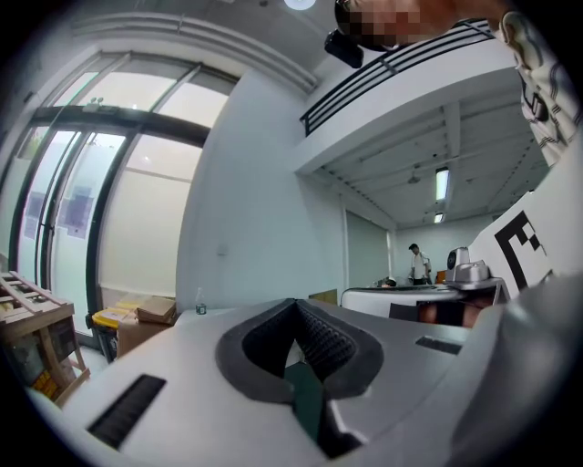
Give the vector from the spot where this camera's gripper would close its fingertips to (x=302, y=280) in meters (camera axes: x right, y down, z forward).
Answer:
(0.108, 0.547, 1.543)

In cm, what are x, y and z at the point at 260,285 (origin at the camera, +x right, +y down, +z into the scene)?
(-32.6, 53.8, 130.3)

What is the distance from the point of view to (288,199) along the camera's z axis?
1.681 metres

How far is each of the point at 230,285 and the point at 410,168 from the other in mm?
3070

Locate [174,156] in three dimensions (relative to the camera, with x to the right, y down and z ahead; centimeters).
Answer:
(-132.6, -84.6, 112.5)

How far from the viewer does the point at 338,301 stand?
2.042 metres

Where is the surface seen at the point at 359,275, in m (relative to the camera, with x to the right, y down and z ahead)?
(1.556, 1.033, 2.986)

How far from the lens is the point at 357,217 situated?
3.338 metres

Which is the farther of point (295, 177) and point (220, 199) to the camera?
point (295, 177)

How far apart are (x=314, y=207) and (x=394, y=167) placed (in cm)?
156.8

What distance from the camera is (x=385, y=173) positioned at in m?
2.089

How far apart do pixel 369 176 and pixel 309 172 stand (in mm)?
1253

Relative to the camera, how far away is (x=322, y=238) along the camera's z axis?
200.1 centimetres

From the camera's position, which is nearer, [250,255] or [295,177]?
[250,255]

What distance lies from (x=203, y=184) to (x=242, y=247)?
26.98 inches

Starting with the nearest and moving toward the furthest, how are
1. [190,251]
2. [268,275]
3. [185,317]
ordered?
[185,317]
[190,251]
[268,275]

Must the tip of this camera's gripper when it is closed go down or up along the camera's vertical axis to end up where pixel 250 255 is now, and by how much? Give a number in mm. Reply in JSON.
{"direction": "down", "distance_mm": 175}

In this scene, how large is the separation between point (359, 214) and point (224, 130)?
10.924ft

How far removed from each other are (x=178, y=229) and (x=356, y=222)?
3468mm

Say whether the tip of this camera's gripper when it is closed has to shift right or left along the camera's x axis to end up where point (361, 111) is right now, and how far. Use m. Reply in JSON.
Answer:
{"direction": "right", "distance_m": 0.693}

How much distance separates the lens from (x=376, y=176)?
87.25 inches

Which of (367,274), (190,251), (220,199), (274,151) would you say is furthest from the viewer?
(367,274)

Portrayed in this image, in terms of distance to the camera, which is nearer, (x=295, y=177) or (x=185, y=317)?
(x=185, y=317)

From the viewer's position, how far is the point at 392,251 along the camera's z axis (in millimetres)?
4969

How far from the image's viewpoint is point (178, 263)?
0.877 metres

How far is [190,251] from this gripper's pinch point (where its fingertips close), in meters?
1.198

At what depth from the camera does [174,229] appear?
109.3cm
